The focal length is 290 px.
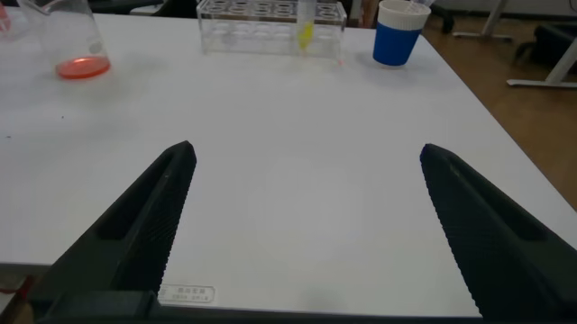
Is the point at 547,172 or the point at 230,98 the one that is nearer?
the point at 230,98

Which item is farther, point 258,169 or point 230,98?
point 230,98

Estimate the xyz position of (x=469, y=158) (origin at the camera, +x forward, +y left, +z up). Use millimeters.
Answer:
(337, -212, 7)

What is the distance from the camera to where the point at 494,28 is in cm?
286.4

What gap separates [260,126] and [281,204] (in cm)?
12.4

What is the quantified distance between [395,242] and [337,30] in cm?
39.9

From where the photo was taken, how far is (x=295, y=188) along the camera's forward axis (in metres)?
0.290

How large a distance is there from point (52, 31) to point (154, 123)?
185 mm

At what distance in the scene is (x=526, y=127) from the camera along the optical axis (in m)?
1.653

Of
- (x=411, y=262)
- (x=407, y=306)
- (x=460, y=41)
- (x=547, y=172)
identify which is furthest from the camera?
(x=460, y=41)

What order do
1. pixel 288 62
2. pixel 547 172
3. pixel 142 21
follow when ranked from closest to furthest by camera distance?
pixel 288 62
pixel 142 21
pixel 547 172

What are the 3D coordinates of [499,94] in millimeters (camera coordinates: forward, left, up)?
(1916, -1413, 471)

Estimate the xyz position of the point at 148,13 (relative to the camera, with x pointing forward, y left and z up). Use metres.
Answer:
(0.899, 0.427, 0.469)

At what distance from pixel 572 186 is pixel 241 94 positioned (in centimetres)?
166.9

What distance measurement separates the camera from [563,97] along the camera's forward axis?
1.924m

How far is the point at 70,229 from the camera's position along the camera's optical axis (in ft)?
0.803

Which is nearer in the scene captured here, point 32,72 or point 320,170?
point 320,170

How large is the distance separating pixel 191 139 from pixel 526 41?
343.9 centimetres

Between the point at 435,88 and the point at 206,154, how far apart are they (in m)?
0.361

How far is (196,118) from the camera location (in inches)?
14.48

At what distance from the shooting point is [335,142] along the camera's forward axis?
13.64 inches

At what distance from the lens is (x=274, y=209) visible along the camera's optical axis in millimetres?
270

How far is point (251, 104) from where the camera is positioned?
39.6 centimetres
